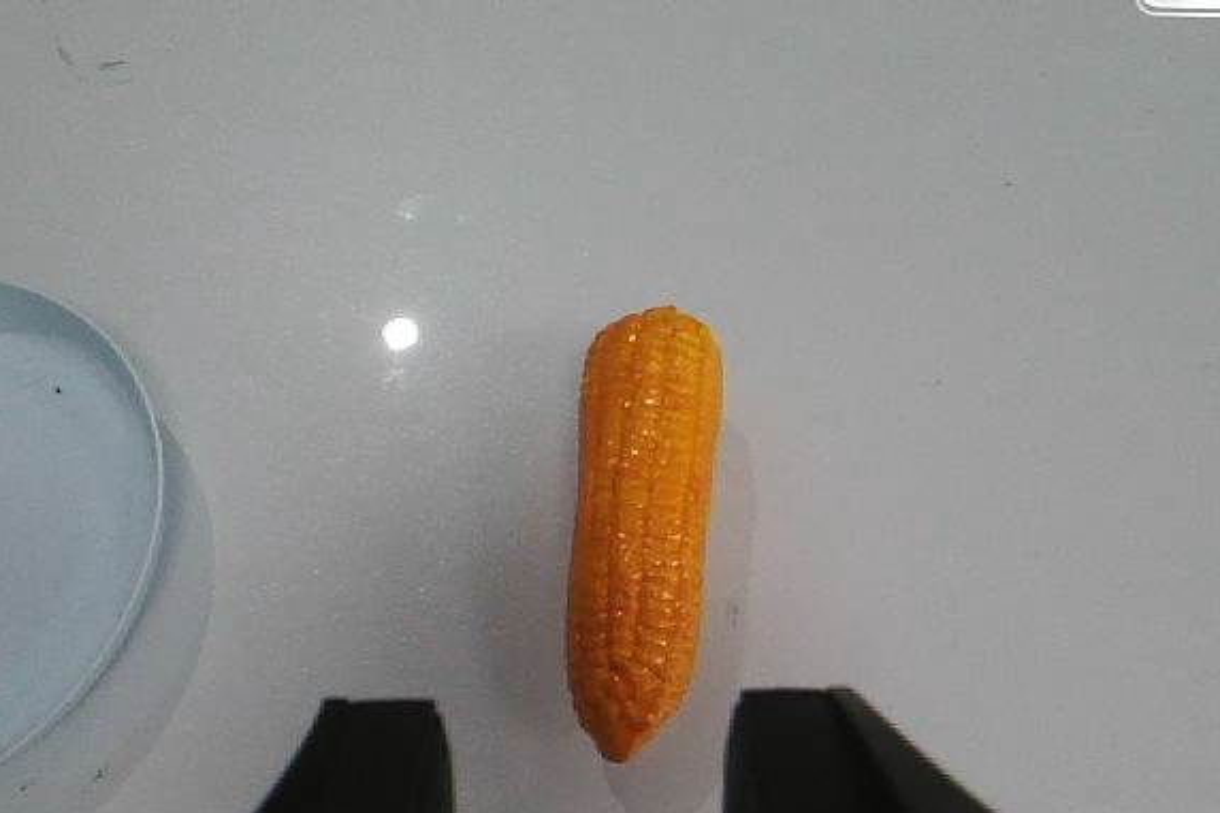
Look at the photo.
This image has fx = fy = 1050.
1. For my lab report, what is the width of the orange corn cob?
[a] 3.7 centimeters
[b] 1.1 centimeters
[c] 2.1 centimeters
a
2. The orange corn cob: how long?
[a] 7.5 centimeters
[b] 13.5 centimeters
b
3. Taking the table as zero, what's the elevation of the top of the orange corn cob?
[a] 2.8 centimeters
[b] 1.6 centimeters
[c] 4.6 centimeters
c
